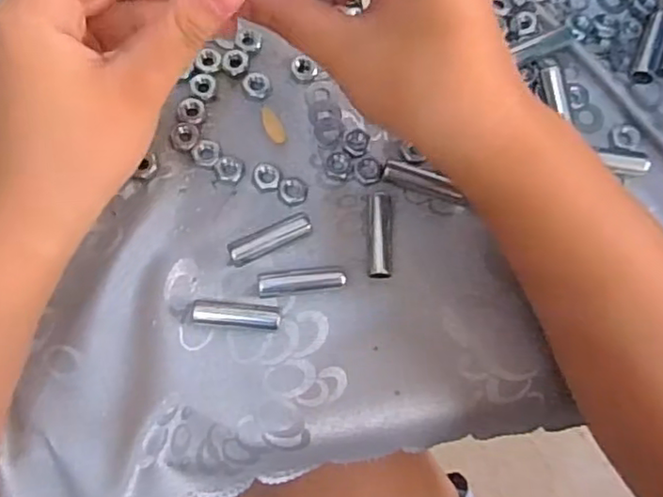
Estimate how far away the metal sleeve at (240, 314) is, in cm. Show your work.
Opposite edges: (189, 311), (281, 319)
Physical size: about 4.1 cm
Size in the image = sqrt((281 - 189)^2 + (319 - 311)^2) = 92 px
Focal length: about 610 px
Depth = focal length * physical size / size in the image = 610 * 4.1 / 92 = 27.2 cm
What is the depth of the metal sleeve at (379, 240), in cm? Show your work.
Opposite edges: (379, 191), (379, 279)
Physical size: about 4.1 cm
Size in the image = 279 - 191 = 88 px
Depth = focal length * physical size / size in the image = 610 * 4.1 / 88 = 28.4 cm
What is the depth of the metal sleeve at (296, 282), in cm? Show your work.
Opposite edges: (257, 286), (347, 278)
Physical size: about 4.1 cm
Size in the image = sqrt((347 - 257)^2 + (286 - 278)^2) = 90 px
Depth = focal length * physical size / size in the image = 610 * 4.1 / 90 = 27.8 cm
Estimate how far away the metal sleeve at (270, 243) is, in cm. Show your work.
Opposite edges: (229, 258), (310, 220)
Physical size: about 4.2 cm
Size in the image = sqrt((310 - 229)^2 + (258 - 220)^2) = 89 px
Depth = focal length * physical size / size in the image = 610 * 4.2 / 89 = 28.8 cm
